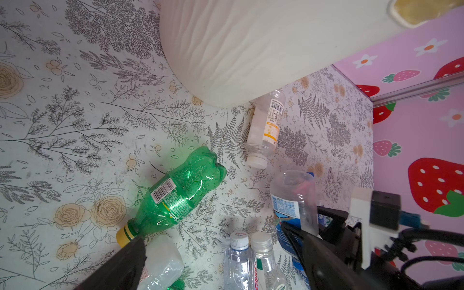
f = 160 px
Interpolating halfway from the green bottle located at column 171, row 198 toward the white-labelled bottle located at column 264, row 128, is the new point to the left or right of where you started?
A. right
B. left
A.
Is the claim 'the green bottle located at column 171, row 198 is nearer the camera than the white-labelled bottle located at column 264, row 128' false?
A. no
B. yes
A.
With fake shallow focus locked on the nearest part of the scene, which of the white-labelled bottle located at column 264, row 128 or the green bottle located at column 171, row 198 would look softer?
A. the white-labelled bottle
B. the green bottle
A.
